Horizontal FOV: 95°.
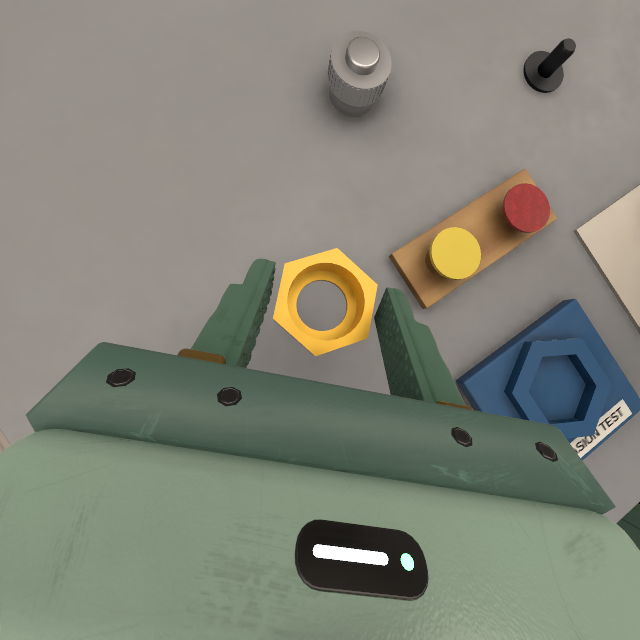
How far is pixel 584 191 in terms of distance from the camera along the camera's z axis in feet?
0.846

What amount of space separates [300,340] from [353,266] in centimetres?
4.6

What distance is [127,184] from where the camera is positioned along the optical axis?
0.211m

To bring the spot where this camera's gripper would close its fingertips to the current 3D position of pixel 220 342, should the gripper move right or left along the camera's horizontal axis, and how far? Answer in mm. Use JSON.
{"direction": "left", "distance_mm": 34}

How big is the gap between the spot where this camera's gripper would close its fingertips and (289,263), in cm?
2.4

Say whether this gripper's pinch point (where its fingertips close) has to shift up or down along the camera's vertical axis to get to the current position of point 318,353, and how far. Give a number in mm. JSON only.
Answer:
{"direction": "down", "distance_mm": 32}

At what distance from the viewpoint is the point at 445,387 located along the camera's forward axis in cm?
9.5

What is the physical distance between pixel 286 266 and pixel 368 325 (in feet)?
0.166

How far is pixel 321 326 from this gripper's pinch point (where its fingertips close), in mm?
72

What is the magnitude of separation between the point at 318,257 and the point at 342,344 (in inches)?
1.79

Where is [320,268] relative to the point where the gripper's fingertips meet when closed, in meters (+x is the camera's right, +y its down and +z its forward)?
(-0.004, -0.013, 0.008)

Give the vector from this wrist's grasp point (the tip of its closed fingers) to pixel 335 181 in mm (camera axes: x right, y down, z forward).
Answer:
(8, -94, 78)

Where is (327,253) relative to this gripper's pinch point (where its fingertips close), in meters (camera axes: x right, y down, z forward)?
(0.000, -0.019, -0.003)

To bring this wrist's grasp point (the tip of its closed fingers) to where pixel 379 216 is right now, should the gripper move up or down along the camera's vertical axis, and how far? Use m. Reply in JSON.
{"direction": "up", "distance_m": 0.067}

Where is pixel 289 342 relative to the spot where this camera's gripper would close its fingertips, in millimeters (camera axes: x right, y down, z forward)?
(-27, 32, 65)

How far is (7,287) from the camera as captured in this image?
19.7 centimetres

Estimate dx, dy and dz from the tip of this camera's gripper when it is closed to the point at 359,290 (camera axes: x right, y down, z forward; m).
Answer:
(0.017, -0.001, 0.003)

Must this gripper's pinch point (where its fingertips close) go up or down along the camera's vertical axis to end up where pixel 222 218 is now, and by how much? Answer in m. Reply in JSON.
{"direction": "up", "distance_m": 0.060}

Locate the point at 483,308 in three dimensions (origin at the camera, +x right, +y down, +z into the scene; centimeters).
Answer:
(13.3, -0.9, 23.8)

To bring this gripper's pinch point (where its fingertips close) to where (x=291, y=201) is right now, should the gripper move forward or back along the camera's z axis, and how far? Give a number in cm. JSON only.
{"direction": "forward", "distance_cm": 7.3}
